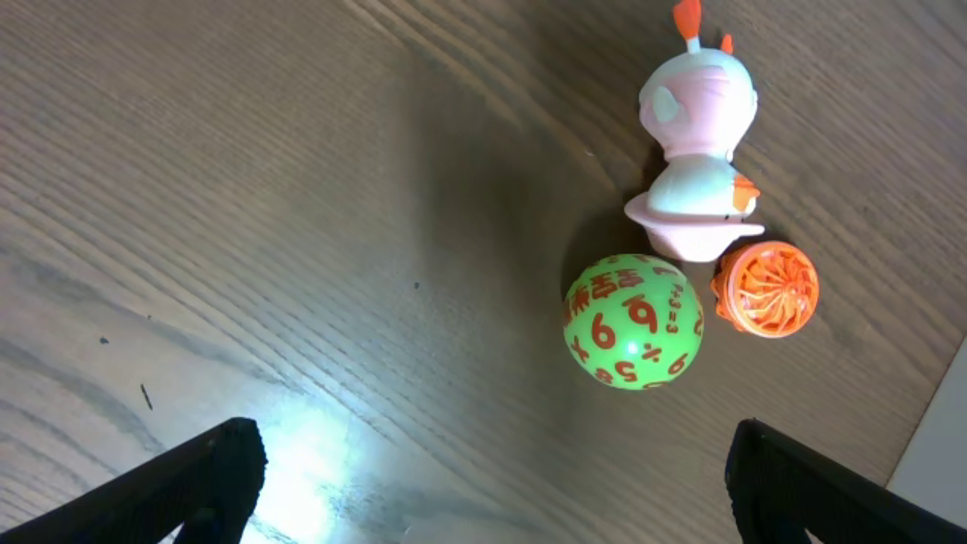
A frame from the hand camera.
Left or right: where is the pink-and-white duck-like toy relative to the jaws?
right
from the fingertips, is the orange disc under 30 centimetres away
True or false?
true
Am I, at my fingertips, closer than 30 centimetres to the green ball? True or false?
true
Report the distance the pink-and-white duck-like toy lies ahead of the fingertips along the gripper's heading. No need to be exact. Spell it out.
eighteen centimetres
